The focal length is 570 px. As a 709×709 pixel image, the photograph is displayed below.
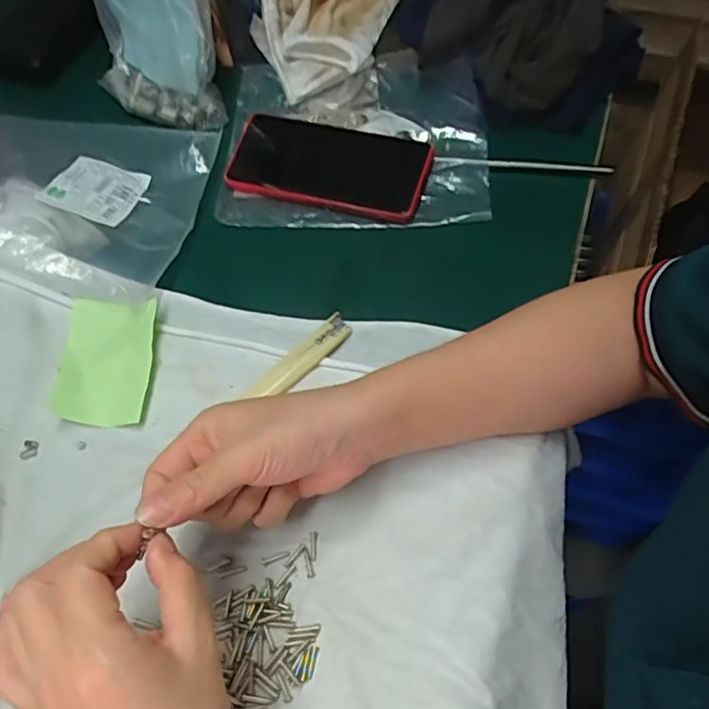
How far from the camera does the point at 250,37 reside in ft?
1.880

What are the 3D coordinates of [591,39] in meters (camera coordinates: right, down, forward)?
(0.196, -0.255, 0.500)

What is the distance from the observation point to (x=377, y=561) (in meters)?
0.320

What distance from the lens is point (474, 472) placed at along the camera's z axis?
34.5 cm

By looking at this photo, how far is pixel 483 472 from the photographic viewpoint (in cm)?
34.5

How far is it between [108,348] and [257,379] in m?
0.111

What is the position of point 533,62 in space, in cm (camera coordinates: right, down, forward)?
(14.8, -23.6, 49.7)

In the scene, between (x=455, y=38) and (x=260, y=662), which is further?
(x=455, y=38)

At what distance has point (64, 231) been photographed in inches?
17.77

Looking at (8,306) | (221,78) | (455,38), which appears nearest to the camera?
(8,306)

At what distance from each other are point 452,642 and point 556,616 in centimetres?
7.9

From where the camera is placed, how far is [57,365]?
0.412m

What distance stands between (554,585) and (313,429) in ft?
0.606

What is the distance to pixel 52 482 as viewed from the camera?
37.3 centimetres

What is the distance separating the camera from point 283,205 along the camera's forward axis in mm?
492

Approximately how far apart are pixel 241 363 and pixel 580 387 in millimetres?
228

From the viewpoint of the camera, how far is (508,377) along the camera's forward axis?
313 millimetres

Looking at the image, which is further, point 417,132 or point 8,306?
point 417,132

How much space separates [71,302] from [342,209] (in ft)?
0.720

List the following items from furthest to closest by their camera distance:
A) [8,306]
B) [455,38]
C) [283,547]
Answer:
[455,38] > [8,306] > [283,547]

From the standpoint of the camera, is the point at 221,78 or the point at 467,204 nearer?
the point at 467,204

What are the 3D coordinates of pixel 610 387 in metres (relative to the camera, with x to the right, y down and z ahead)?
(0.151, 0.021, 0.332)

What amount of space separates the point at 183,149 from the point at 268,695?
1.423ft
